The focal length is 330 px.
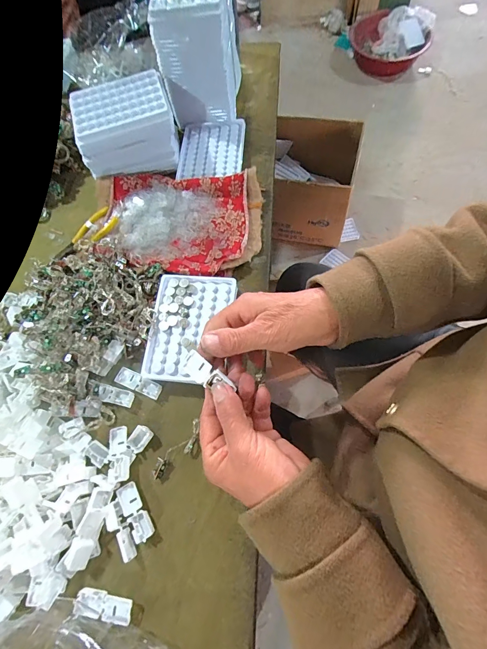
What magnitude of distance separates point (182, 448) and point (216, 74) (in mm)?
481

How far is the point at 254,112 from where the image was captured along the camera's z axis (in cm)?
53.4

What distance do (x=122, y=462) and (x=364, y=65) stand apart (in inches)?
72.93

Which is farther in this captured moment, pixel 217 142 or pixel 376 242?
pixel 376 242

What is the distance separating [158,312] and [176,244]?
4.15 inches

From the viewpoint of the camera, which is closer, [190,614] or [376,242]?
[190,614]

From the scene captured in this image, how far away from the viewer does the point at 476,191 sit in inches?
51.02

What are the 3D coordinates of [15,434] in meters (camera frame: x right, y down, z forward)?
(-0.233, 0.112, 0.335)

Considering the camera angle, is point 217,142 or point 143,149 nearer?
point 143,149

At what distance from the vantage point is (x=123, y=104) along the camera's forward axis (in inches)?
16.64

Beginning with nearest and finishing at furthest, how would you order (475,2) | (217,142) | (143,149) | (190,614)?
(190,614)
(143,149)
(217,142)
(475,2)

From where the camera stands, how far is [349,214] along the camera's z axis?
1.262m

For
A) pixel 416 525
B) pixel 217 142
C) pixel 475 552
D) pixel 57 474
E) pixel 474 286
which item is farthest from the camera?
pixel 217 142

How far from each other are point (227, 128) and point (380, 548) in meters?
0.552

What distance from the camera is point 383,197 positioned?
4.169 feet

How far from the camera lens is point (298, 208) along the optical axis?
1.059 metres

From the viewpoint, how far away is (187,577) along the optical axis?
31.3 cm

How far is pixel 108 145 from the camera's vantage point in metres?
0.434

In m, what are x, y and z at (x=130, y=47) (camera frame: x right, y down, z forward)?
(-0.188, -0.464, 0.547)

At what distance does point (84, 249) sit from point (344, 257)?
986mm

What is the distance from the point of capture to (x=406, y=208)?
1.270 metres

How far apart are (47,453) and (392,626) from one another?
330 mm

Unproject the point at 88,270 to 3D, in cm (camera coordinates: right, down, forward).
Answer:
(-18.1, -6.3, 38.3)
